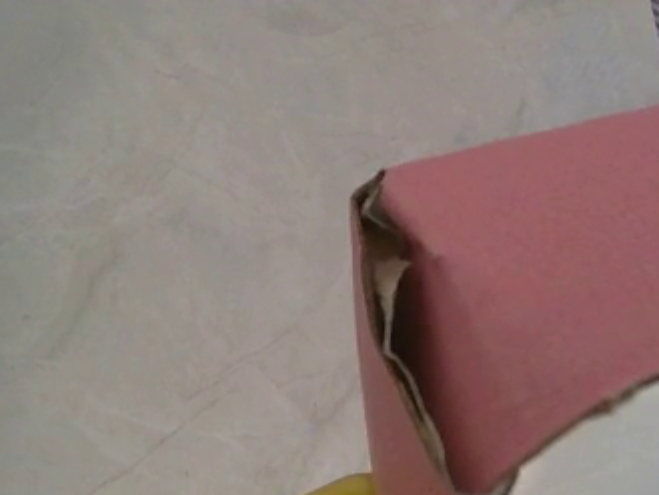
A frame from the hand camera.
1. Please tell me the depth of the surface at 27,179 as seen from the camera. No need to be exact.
10 inches
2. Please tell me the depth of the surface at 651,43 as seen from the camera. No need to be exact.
24 inches
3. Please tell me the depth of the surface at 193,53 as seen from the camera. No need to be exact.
12 inches
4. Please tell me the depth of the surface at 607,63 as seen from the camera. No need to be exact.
22 inches
